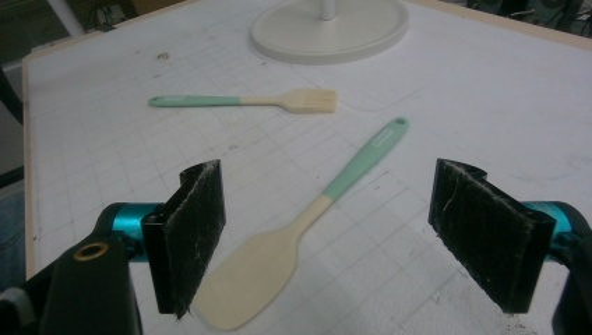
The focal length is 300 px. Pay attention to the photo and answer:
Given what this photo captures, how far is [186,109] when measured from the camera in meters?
0.317

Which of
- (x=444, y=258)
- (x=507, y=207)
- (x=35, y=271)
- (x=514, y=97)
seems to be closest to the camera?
(x=507, y=207)

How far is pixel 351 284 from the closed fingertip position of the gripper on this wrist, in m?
0.087

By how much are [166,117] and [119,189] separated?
93 mm

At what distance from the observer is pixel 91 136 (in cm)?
30.6

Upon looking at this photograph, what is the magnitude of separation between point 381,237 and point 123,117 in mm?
288

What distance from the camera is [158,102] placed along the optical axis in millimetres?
323

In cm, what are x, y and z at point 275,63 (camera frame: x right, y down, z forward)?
(-2.3, -12.4, 35.9)

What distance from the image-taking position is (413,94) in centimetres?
28.7

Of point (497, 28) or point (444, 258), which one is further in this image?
point (497, 28)

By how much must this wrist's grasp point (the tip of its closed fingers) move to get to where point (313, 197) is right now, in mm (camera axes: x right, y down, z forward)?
(4, 13, 107)

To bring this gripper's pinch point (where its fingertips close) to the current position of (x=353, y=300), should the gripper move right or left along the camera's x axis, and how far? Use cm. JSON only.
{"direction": "right", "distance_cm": 2.3}

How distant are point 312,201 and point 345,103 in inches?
4.61

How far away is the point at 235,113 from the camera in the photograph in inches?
11.83

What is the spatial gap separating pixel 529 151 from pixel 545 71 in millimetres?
118

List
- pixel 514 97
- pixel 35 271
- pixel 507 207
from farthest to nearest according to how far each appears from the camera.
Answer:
pixel 514 97 > pixel 35 271 > pixel 507 207

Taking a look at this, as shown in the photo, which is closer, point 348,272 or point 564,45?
point 348,272

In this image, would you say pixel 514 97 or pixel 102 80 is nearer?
pixel 514 97

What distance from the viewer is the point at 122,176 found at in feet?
0.851

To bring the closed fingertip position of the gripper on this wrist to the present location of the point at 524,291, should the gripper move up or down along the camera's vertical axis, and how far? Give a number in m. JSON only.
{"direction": "down", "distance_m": 0.020}

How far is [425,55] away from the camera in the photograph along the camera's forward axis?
332 millimetres

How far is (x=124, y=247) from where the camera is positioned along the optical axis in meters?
0.067

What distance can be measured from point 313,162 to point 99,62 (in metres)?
0.377

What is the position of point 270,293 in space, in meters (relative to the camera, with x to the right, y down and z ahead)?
(-0.015, 0.073, 0.175)

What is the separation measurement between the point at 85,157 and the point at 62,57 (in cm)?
27.9

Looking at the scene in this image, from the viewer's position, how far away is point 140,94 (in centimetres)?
35.2

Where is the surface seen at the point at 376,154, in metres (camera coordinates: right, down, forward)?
(0.062, -0.010, 0.234)
